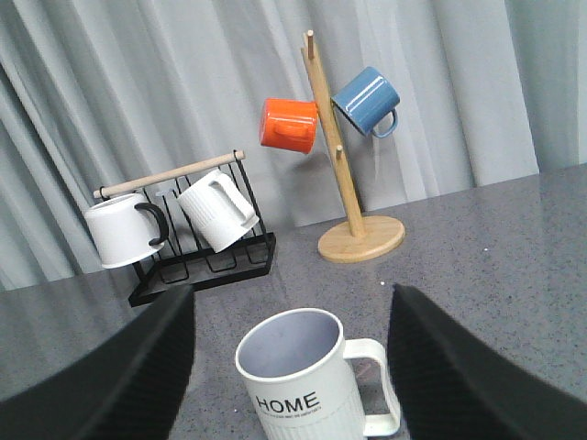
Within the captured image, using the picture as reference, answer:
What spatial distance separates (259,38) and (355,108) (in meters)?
0.204

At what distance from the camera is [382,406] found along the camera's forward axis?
38.4 cm

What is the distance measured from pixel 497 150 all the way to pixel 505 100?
3.08 inches

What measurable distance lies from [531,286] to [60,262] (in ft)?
2.731

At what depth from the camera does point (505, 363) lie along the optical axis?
2.80 inches

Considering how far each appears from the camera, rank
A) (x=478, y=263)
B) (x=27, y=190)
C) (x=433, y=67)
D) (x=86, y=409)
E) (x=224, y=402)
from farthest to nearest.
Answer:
1. (x=27, y=190)
2. (x=433, y=67)
3. (x=478, y=263)
4. (x=224, y=402)
5. (x=86, y=409)

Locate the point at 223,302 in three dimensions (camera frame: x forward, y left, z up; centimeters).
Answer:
(63.0, 9.4, -12.9)

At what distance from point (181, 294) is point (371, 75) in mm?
545

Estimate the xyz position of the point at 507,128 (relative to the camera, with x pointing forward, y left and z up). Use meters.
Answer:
(0.685, -0.327, 0.121)

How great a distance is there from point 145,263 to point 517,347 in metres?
0.615

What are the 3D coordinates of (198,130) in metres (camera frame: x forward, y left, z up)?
(0.772, 0.157, 0.135)

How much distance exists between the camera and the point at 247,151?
0.781 metres

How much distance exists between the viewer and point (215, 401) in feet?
1.470

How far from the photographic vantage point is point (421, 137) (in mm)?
719

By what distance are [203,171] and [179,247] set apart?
13.8cm

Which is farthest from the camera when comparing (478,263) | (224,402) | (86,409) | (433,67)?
(433,67)

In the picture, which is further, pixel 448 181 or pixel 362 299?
pixel 448 181

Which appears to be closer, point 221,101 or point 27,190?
point 221,101

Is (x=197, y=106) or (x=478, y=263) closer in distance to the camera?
(x=478, y=263)

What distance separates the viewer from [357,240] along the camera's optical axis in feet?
2.198

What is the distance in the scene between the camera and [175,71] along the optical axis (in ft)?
2.424

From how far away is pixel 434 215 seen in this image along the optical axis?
2.263ft

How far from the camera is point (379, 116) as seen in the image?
0.613 meters
